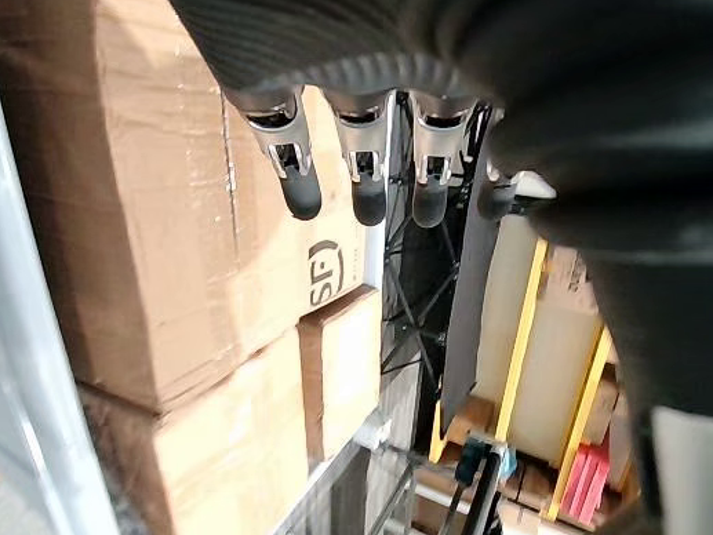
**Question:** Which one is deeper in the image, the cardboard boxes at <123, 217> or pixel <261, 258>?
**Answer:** Pixel <261, 258>.

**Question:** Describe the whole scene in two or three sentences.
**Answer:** A black robotic hand with silver-jointed fingers reaches into view from the top. Several brown cardboard boxes fill the left side, one of them printed with black lettering. On the right are yellow bars with more boxes and a bright pink-red item, alongside dark metal framework.

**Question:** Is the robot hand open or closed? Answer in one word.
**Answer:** Open

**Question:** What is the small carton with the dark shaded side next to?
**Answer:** It is next to other cardboard boxes.

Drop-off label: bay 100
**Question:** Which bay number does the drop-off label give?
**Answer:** Bay 100

